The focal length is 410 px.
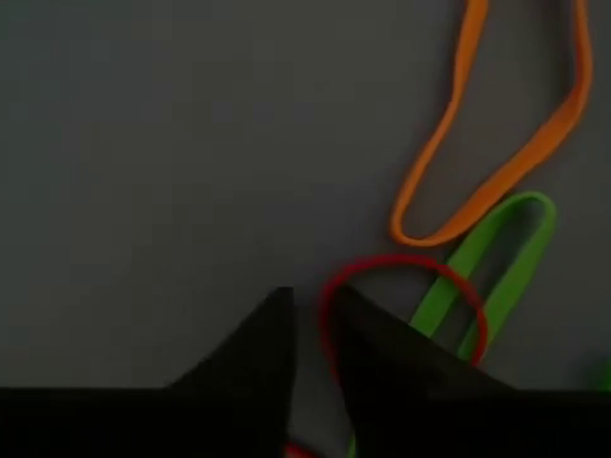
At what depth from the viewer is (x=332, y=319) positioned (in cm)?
10.5

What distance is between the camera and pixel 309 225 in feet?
0.36

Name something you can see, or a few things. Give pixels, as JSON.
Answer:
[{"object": "red rubber band", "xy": [407, 265]}, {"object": "orange band", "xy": [503, 140]}, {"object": "green band", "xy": [491, 275]}]

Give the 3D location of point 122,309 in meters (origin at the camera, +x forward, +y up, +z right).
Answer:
(0.114, -0.023, -0.052)

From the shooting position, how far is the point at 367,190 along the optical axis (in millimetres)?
107

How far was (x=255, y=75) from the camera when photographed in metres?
0.11

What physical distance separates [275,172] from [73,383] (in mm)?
86

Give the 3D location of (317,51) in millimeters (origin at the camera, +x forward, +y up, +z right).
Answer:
(106, 46, 3)

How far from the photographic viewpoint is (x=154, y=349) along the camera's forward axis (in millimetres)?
114

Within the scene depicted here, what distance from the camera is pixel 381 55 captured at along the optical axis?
0.10 m

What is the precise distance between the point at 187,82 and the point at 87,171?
3.8cm

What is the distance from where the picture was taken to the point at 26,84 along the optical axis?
0.370 ft

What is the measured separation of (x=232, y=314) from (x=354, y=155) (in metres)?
0.05

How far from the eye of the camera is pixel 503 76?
103mm

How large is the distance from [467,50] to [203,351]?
103 millimetres
